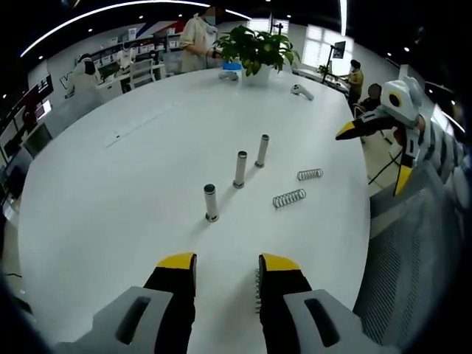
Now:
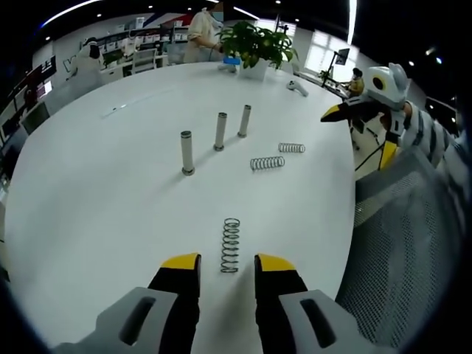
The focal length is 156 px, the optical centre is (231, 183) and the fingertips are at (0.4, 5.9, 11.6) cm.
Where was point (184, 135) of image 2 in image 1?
[207, 191]
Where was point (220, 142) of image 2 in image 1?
[240, 180]
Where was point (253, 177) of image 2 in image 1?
[276, 213]
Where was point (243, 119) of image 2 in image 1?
[260, 150]
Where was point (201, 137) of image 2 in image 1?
[214, 163]
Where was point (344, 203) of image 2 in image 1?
[359, 222]
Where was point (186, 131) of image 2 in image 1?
[209, 185]
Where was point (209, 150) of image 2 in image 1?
[229, 188]
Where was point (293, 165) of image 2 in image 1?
[312, 192]
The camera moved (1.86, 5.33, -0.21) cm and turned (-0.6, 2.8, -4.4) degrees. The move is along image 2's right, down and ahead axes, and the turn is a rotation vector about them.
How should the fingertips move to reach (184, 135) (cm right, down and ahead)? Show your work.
In image 1: (207, 191)
Lens distortion: small
With the camera's turn undone = (207, 191) rotated by (0.6, -2.8, 4.4) degrees = (199, 187)
Parallax in y = 187 − 135 = 52 px
Pixels from centre = 187 − 183 = 4 px
Depth = (focal length × move down − pixels from centre × move ahead) / parallax = (156 × 5.33 − 4 × (-0.21)) / 52 = (831.48 − (-0.84)) / 52 = 832.32 / 52 = 16.0 cm
Right of the camera ≈ -5.2 cm
Down from the camera ≈ -5.3 cm
Offset = (right, down, depth) − fingertips = (-5.2, -5.3, 16.0) − (0.4, 5.9, 11.6) = (-5.6, -11.2, 4.4) cm
Between the fingers? no
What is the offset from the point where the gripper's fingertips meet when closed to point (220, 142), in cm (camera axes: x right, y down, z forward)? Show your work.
In image 1: (240, 180)
Lens distortion: small
With the camera's turn undone = (240, 180) rotated by (0.6, -2.8, 4.4) degrees = (233, 179)
Parallax in y = 179 − 142 = 37 px
Pixels from centre = 179 − 183 = -4 px
Depth = (focal length × move down − pixels from centre × move ahead) / parallax = (156 × 5.33 − (-4) × (-0.21)) / 37 = (831.48 − 0.84) / 37 = 830.64 / 37 = 22.4 cm
Right of the camera ≈ -1.7 cm
Down from the camera ≈ -6.0 cm
Offset = (right, down, depth) − fingertips = (-1.7, -6.0, 22.4) − (0.4, 5.9, 11.6) = (-2.1, -11.9, 10.8) cm
Between the fingers? no
